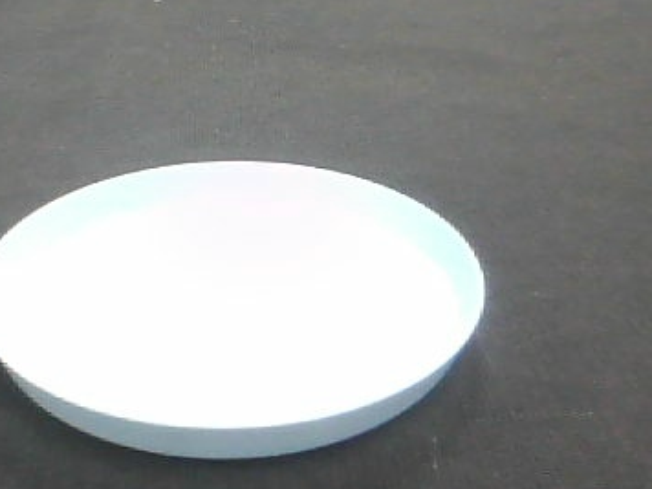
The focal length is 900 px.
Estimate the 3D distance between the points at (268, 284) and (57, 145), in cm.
20.1
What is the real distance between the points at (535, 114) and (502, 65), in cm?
9.8
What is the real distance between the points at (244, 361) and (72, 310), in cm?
7.4
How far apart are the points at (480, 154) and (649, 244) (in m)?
0.114
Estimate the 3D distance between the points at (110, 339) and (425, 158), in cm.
22.3
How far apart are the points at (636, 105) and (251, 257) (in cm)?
31.2
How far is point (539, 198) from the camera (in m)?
0.433
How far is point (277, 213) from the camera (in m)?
0.412
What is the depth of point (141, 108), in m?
0.554
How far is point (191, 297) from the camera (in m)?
0.345
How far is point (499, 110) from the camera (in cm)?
54.7
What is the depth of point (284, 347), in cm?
31.6
